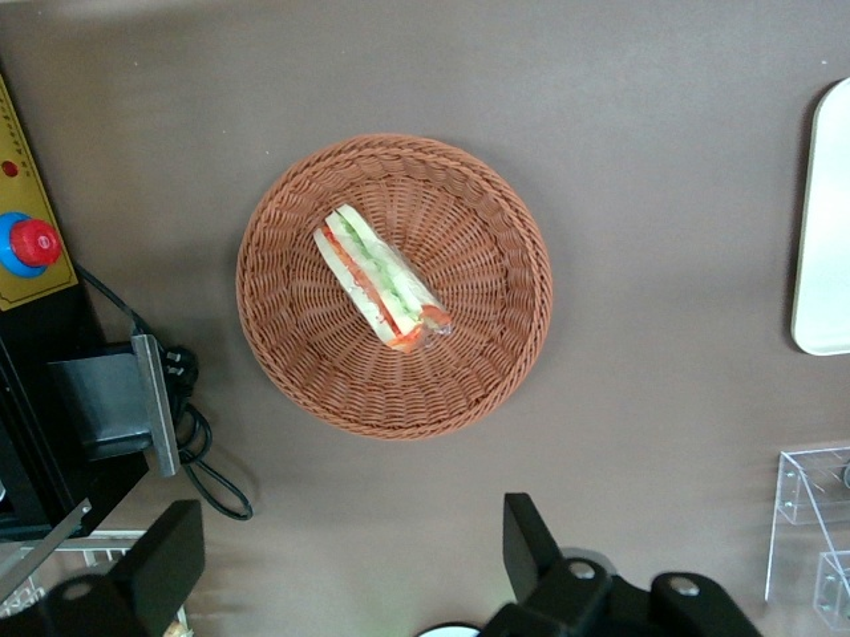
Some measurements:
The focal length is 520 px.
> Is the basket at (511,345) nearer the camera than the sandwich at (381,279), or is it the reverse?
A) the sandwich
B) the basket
A
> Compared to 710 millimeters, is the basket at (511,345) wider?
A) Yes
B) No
B
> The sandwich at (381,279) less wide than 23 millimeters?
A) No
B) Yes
A
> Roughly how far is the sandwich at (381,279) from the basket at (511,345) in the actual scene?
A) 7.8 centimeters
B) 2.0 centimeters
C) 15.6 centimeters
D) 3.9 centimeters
C
